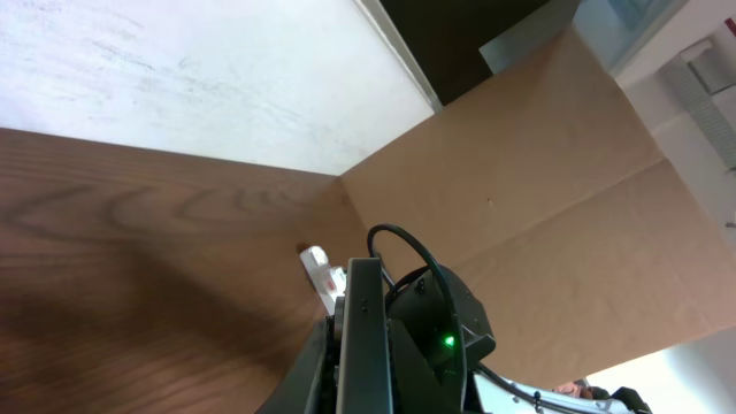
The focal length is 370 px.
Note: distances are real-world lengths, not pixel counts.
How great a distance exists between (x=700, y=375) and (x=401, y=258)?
2935 millimetres

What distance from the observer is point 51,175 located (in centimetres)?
40.0

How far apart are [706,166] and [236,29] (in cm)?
357.3

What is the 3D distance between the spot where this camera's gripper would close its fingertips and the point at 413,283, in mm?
172

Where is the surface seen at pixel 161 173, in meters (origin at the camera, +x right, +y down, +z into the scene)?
(-0.306, -0.050, 0.543)

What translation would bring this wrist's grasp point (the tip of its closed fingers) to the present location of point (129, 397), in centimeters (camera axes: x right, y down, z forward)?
(-23.1, 14.8, 25.9)

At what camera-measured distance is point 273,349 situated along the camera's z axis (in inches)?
21.97

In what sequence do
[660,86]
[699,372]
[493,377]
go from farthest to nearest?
1. [660,86]
2. [699,372]
3. [493,377]

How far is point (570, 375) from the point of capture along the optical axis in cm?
95.7

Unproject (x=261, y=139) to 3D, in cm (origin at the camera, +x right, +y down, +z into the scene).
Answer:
(-20.7, -12.8, 70.6)

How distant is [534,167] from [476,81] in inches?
12.04

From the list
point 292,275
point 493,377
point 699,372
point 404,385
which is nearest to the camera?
point 404,385

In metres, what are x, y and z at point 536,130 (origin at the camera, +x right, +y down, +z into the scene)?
(0.439, -0.204, 0.988)

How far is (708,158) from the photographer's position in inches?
109.25

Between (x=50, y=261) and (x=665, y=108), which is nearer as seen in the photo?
(x=50, y=261)

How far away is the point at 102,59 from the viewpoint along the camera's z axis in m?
0.37

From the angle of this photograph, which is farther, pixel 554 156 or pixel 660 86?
pixel 660 86

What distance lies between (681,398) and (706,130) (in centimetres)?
198.1

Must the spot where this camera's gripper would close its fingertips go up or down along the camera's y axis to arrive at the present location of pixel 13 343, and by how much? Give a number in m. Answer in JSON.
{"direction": "down", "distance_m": 0.077}

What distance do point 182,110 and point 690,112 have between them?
357.6 cm

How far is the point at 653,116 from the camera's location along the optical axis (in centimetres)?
290.7

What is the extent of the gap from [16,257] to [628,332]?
3.769 ft

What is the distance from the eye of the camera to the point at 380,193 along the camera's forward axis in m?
1.17

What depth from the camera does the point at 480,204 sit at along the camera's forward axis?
1.05 m

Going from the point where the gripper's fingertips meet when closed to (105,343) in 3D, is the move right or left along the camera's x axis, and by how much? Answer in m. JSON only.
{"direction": "left", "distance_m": 0.258}

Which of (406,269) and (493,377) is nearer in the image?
(493,377)

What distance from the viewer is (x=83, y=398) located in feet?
1.06
